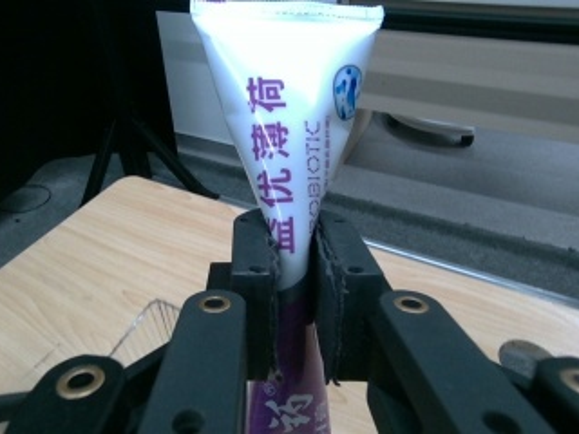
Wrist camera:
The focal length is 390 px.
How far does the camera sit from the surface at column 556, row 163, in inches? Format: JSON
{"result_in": 66}
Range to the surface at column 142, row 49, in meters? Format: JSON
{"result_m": 1.22}
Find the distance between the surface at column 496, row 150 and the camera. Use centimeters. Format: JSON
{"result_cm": 175}
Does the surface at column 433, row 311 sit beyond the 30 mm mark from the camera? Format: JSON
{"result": true}
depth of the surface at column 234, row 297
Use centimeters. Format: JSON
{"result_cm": 7}
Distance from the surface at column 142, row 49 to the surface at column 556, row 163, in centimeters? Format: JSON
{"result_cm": 163}
